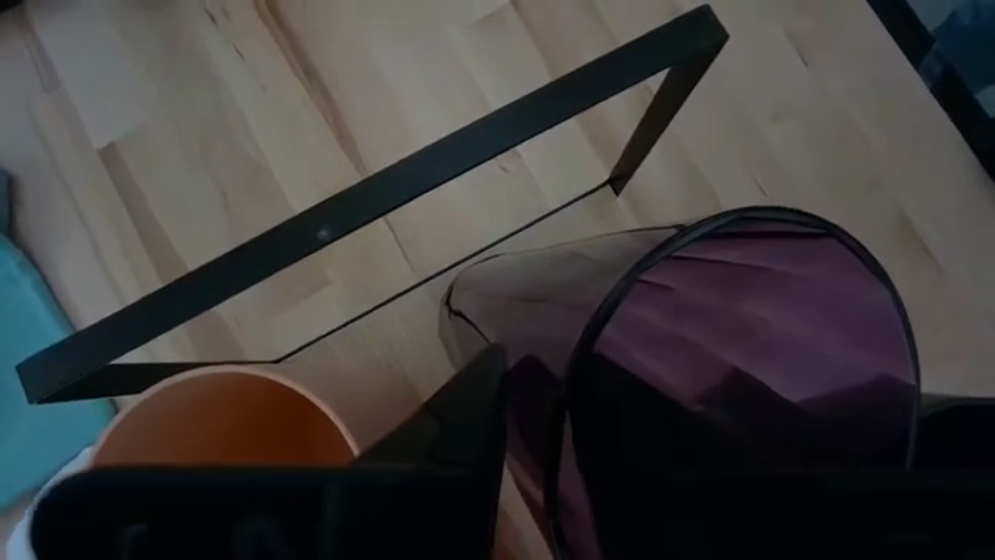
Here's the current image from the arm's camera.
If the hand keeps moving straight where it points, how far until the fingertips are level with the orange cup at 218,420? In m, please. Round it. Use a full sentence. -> Only counting the approach direction, the orange cup at 218,420 is forward of the fingertip plane by 0.04 metres.
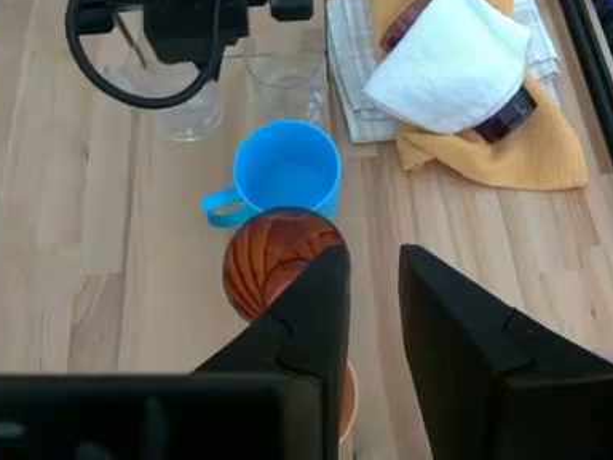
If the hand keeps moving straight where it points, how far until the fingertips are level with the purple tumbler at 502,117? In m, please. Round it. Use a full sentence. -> Only counting the approach direction, the purple tumbler at 502,117 is forward of the fingertip plane by 0.40 metres.
